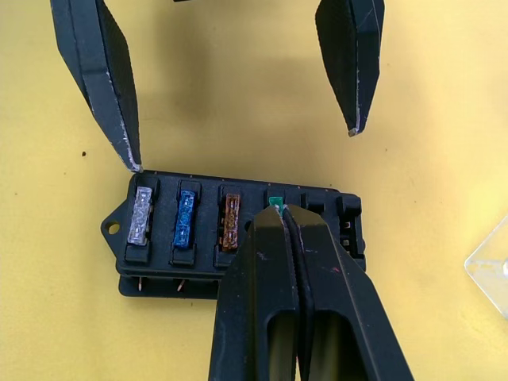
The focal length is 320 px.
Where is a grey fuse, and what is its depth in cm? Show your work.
Location: (138, 229)
Endpoints: (136, 244), (147, 188)
Apparent size = √((147 − 136)² + (244 − 188)²) = 57 px
True size ≈ 2.0 cm
Depth = focal length × true size ÷ apparent size = 320 × 2.0 ÷ 57 = 11.2 cm
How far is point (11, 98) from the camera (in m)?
0.134
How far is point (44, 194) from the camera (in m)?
0.127
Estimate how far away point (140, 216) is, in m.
0.107
